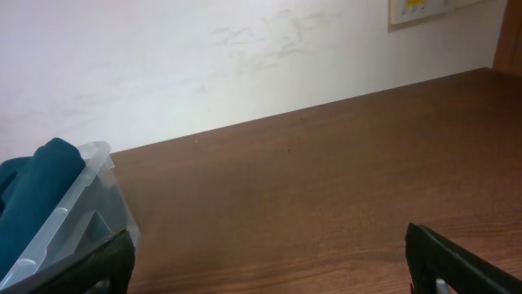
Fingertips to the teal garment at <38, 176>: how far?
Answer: I'd put it at 224 mm.
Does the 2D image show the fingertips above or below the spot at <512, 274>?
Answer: The fingertips appear above the spot at <512, 274> in the 2D image.
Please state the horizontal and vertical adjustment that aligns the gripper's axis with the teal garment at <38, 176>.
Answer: You'd move 186 mm to the left and 44 mm down.
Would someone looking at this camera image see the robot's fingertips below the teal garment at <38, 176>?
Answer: Yes.
